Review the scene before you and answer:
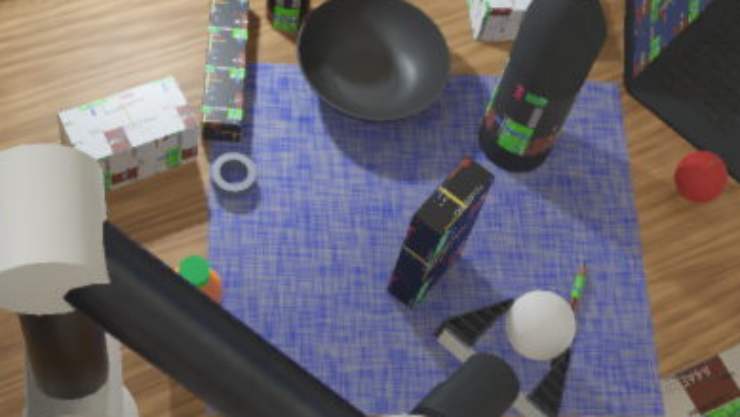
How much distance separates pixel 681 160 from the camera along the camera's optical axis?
1.554 metres

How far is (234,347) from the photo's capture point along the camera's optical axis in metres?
0.973

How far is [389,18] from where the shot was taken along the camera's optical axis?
1.603 metres

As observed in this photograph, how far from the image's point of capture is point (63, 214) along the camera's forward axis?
3.019ft

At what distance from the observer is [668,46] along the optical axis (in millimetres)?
1663

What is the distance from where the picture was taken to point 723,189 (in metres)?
1.546

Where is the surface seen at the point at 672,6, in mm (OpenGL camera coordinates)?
(370, 247, -1620)

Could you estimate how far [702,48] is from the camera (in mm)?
1672

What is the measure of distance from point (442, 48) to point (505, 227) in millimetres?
227

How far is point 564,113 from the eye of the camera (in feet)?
4.793

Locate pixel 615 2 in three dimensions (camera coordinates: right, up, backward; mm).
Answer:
(316, 264, -1704)
